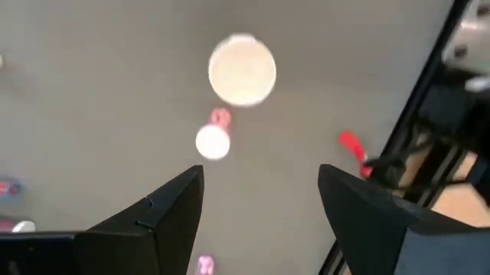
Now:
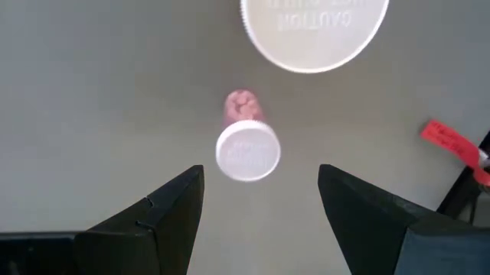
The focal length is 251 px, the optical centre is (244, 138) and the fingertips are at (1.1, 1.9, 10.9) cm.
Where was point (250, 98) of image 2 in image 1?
[226, 113]
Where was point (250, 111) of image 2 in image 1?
[225, 121]
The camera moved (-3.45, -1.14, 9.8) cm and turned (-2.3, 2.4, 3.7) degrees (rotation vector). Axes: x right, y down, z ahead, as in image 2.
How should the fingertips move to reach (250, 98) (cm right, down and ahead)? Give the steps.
Match in image 1: (226, 113)
Lens distortion: small
Without the rotation = (226, 113) rotated by (2.3, -2.4, -3.7) degrees = (213, 104)
Disparity in x = 213 − 250 = -37 px
Pixels from centre = 213 − 244 = -31 px
Depth = (focal length × move right − pixels from centre × move ahead) ÷ disparity = (251 × (-3.45) − (-31) × 9.8) ÷ (-37) = (-865.95 − (-303.8)) ÷ (-37) = -562.15 ÷ (-37) = 15.2 cm
Right of the camera = (x − centre x) × depth ÷ focal length = (250 − 244) × 15.2 ÷ 251 = 0.4 cm
Down from the camera = (y − centre y) × depth ÷ focal length = (98 − 138) × 15.2 ÷ 251 = -2.4 cm
Offset = (right, down, depth) − fingertips = (0.4, -2.4, 15.2) − (1.1, 1.9, 10.9) = (-0.7, -4.3, 4.3) cm
Would the fingertips close on that exact spot? no
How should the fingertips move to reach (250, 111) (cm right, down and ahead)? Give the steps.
Match in image 1: (225, 121)
Lens distortion: small
Without the rotation = (225, 121) rotated by (2.3, -2.4, -3.7) degrees = (213, 112)
Disparity in x = 213 − 250 = -37 px
Pixels from centre = 213 − 244 = -31 px
Depth = (focal length × move right − pixels from centre × move ahead) ÷ disparity = (251 × (-3.45) − (-31) × 9.8) ÷ (-37) = (-865.95 − (-303.8)) ÷ (-37) = -562.15 ÷ (-37) = 15.2 cm
Right of the camera = (x − centre x) × depth ÷ focal length = (250 − 244) × 15.2 ÷ 251 = 0.4 cm
Down from the camera = (y − centre y) × depth ÷ focal length = (111 − 138) × 15.2 ÷ 251 = -1.6 cm
Offset = (right, down, depth) − fingertips = (0.4, -1.6, 15.2) − (1.1, 1.9, 10.9) = (-0.7, -3.5, 4.3) cm
Would the fingertips close on that exact spot? no
